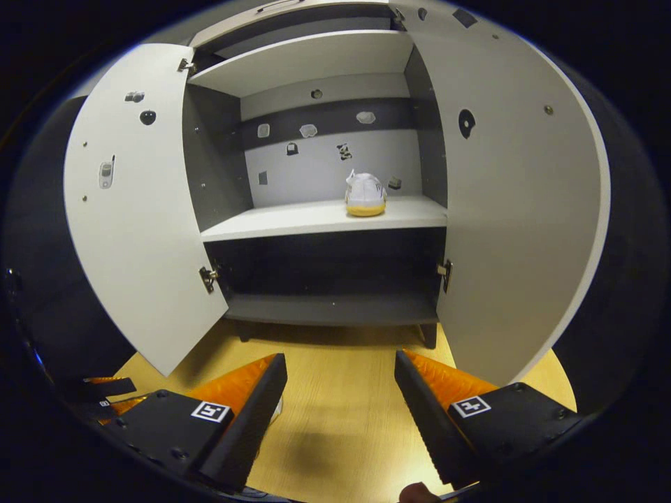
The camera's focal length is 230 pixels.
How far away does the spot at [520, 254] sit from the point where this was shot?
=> The distance between the lens and the spot at [520, 254] is 144 millimetres.
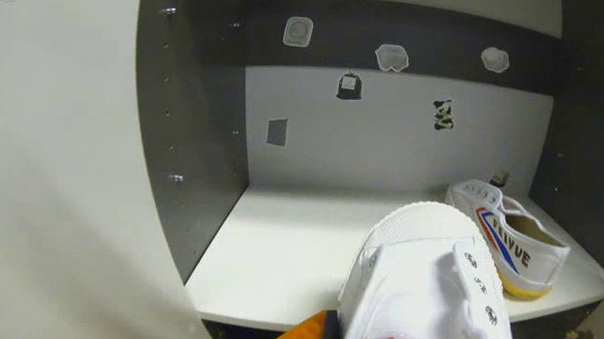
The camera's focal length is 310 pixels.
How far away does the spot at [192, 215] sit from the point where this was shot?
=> The distance between the lens and the spot at [192, 215] is 288 millimetres.
